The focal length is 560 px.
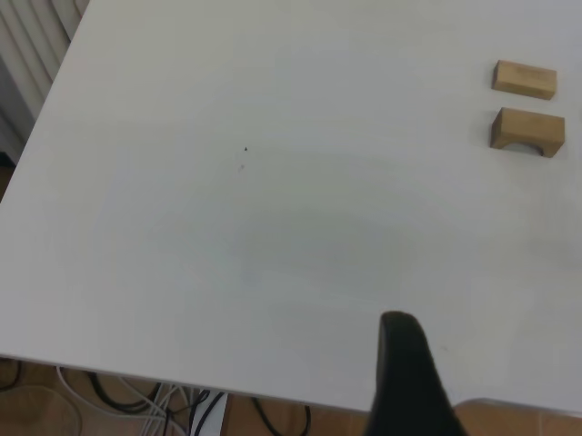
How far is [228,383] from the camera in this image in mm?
460

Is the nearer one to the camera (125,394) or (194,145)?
(194,145)

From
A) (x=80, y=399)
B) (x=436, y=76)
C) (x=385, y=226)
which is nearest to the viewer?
(x=385, y=226)

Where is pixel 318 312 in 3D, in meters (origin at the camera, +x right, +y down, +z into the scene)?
(0.019, 0.077, 0.487)

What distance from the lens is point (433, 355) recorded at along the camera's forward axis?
47.2 cm

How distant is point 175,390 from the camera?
1375mm

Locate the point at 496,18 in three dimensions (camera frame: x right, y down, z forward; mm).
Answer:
(226, -236, 641)

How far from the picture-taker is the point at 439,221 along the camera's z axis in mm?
527

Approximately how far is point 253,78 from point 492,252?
0.996 feet

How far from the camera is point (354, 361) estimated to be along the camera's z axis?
469 mm

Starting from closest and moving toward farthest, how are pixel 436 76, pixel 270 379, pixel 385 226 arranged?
1. pixel 270 379
2. pixel 385 226
3. pixel 436 76

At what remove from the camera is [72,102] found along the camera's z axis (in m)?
0.584

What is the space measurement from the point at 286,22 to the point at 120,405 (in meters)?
1.066

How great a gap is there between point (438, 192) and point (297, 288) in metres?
0.169

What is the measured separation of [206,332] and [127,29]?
0.364 meters

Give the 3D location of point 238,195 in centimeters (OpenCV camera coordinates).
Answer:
(-5.6, -2.8, 53.7)

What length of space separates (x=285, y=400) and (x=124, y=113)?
1.088 ft

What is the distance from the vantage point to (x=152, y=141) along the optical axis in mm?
563

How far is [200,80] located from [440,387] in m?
0.551

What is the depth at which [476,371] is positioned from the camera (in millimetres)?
467

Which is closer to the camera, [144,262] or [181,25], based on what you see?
[144,262]

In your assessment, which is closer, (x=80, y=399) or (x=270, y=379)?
(x=270, y=379)

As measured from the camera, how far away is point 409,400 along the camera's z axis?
0.091 meters
